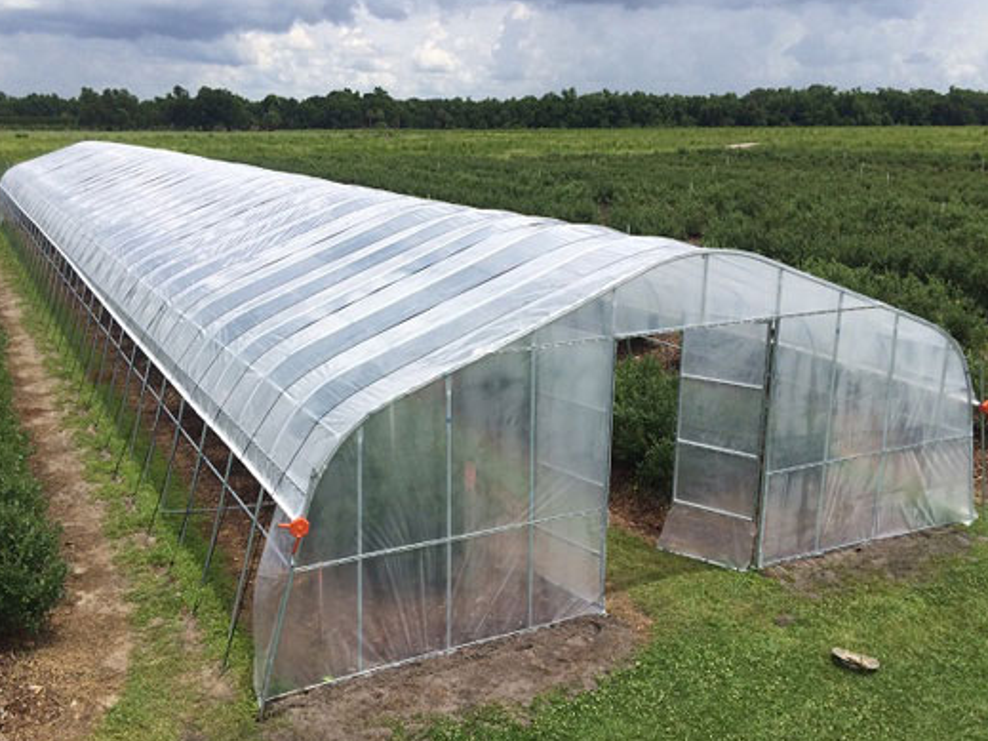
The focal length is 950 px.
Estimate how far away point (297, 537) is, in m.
8.52
